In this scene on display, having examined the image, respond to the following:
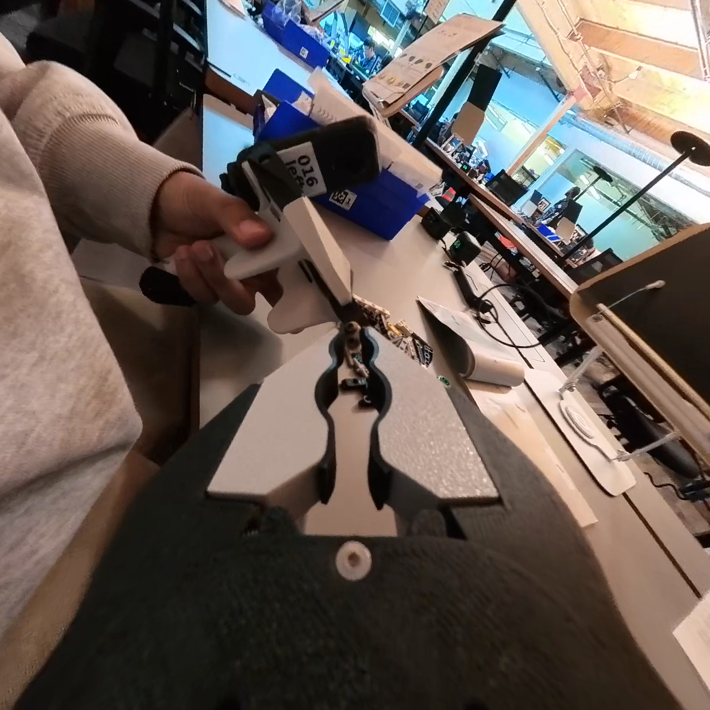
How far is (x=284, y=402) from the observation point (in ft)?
0.288

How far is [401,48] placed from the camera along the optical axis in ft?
15.686

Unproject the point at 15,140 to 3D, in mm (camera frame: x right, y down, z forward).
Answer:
(-156, -99, 137)

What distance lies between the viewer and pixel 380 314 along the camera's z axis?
377 millimetres

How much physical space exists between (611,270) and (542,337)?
5.848 feet

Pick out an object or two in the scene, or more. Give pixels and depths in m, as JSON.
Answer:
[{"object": "open booklet", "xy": [472, 345], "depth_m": 0.400}]

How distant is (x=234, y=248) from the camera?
0.201 metres

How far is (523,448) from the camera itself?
1.204ft

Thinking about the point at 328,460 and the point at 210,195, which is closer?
the point at 328,460

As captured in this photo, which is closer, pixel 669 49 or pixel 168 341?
pixel 168 341

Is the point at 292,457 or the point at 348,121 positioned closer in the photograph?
the point at 292,457

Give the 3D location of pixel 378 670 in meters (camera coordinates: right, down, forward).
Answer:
(0.003, 0.041, 0.039)

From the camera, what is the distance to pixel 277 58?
1126mm

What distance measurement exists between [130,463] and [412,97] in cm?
131.0

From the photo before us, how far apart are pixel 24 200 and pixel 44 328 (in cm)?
7.8

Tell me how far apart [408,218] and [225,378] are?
0.478 m

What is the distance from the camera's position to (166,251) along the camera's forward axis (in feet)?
0.730

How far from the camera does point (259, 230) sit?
0.166 meters
